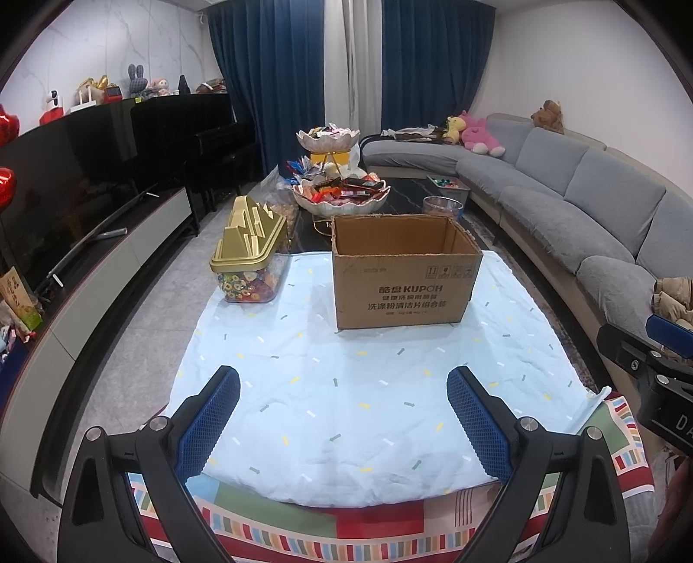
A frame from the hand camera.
Query: If I'm looking through this camera, how far away is the point at (358, 389)? Round it.
Result: 0.38 m.
Query: Let me check the distance from the point at (375, 177) to the point at (238, 426). Round it.
Result: 0.76 m.
Query: Depth of the point at (429, 138) minus depth of the point at (358, 341)? Round it.
Result: 1.56 m.
Query: For this image, determine the depth of the point at (238, 426). Round it.
Result: 0.32 m.
Query: the depth at the point at (544, 298)? Round it.
Result: 1.09 m.
Query: Along the viewing direction, how far away is the point at (397, 184)? Round it.
Result: 1.12 m.
Query: Please estimate how far the point at (429, 138) lies from the point at (358, 341). Round it.
Result: 2.26 m.
Query: Taking depth into account, what's the distance between the point at (358, 389) and the point at (544, 298)? Round it.
Result: 1.25 m.
